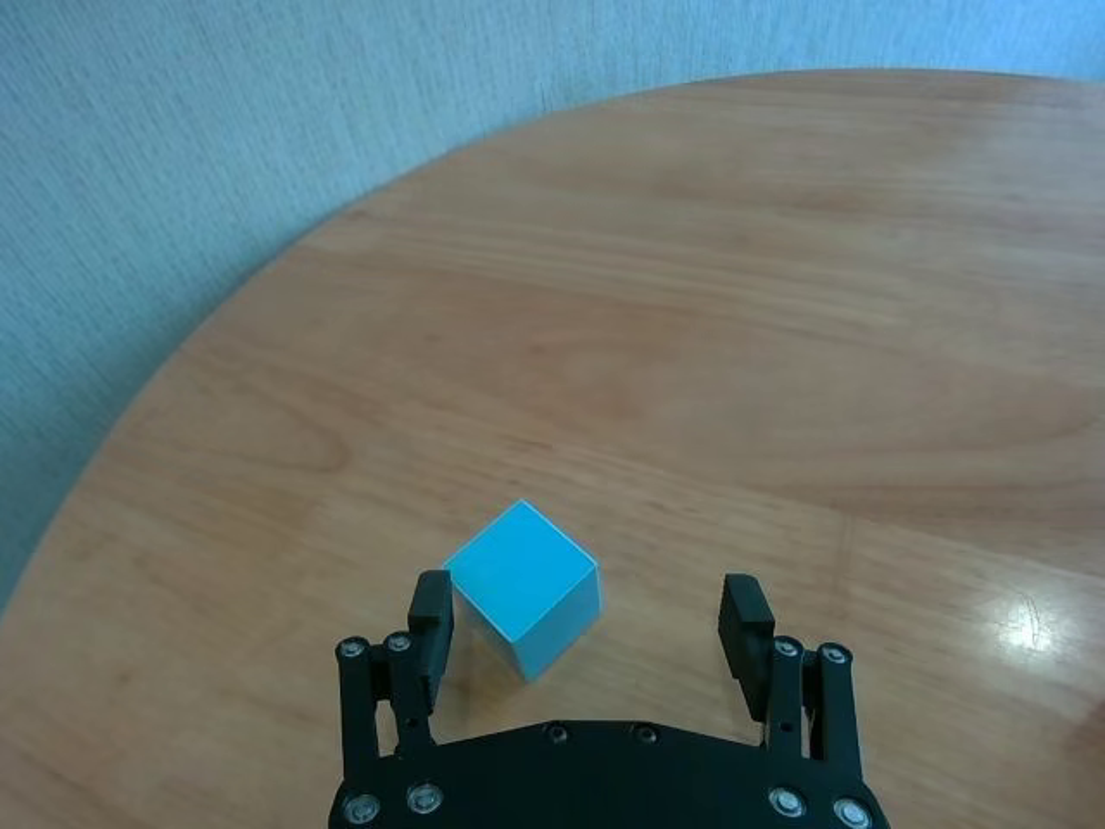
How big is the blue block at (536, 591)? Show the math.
True span ~ 4.0 cm
Edge pixels: (482, 531), (576, 637)
Span in the image = sqrt((576 - 482)**2 + (637 - 531)**2) = 142 px
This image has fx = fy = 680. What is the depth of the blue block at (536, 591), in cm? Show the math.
Depth = focal length * true span / span in the image = 680 * 4.0 / 142 = 19.2 cm
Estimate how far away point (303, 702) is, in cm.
19.3
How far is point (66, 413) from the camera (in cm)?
32.8
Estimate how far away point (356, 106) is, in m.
0.34
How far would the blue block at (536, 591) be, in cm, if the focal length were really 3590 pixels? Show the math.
Depth = focal length * true span / span in the image = 3590 * 4.0 / 142 = 101.1 cm
